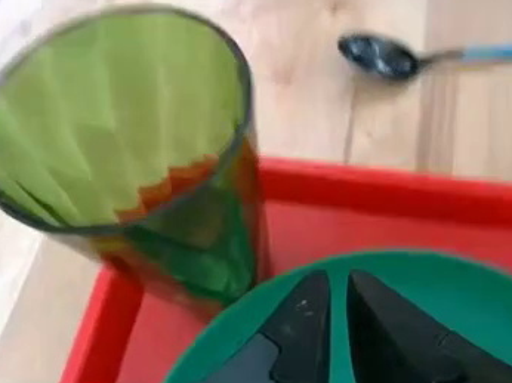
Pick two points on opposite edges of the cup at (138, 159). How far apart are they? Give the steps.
Physical size ≈ 8.7 cm
Opposite edges: (91, 253), (208, 20)
Size in pixels = √((208 - 91)² + (253 - 20)²) = 261 px
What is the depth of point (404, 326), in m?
0.08
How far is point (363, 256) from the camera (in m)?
0.24
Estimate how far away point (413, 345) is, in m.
0.07
